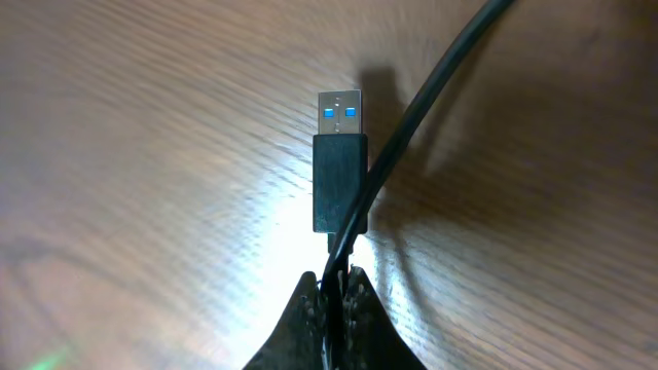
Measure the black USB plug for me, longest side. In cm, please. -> I'd guess 3.6cm.
